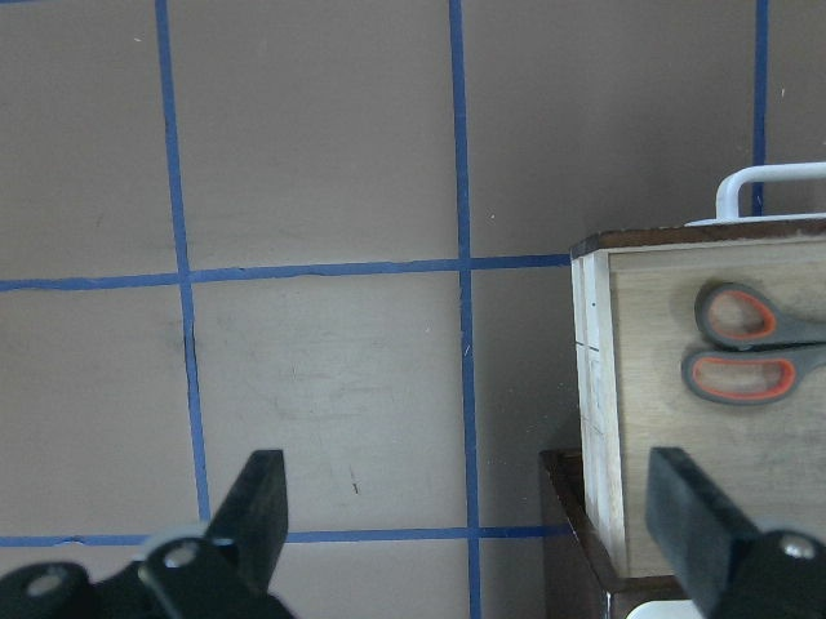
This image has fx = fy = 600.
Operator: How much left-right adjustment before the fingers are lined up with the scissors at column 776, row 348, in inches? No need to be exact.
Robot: Roughly 8 in right for the scissors at column 776, row 348.
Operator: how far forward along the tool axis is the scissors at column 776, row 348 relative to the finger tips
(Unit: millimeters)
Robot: The scissors at column 776, row 348: 223 mm.
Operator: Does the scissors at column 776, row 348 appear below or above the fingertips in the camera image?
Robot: The scissors at column 776, row 348 appears above the fingertips in the camera image.
